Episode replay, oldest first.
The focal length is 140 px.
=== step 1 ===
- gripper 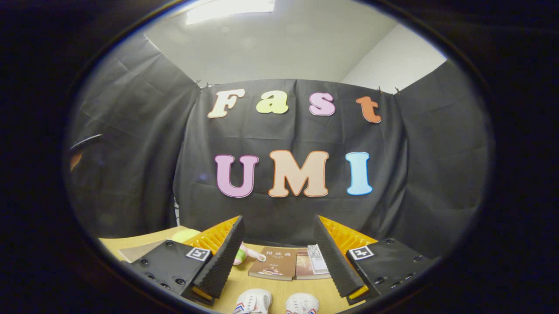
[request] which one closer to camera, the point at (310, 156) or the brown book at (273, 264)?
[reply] The brown book at (273, 264), it seems.
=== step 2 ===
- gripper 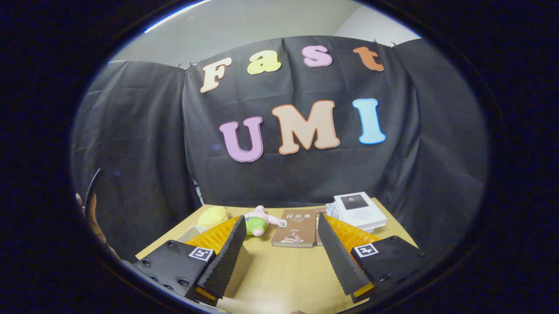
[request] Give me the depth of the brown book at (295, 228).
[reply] Estimated at 56.4 centimetres.
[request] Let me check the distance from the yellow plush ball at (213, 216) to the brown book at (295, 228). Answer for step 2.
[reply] Approximately 40.7 centimetres.
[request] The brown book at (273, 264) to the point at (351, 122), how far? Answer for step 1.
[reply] It comes to 108.6 centimetres.
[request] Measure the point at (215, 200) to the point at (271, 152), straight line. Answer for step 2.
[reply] Roughly 65.0 centimetres in a straight line.
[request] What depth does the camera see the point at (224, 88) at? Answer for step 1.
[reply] Roughly 115.9 centimetres.
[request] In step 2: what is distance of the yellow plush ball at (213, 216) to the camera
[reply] About 60.9 centimetres.
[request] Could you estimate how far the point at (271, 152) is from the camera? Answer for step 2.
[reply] The point at (271, 152) sits about 89.2 centimetres away.
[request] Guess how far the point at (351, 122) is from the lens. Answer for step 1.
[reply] It's 92.2 centimetres away.
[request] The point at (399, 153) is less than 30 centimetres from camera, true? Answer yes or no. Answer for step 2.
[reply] No.
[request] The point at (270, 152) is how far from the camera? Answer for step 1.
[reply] About 94.4 centimetres from the camera.
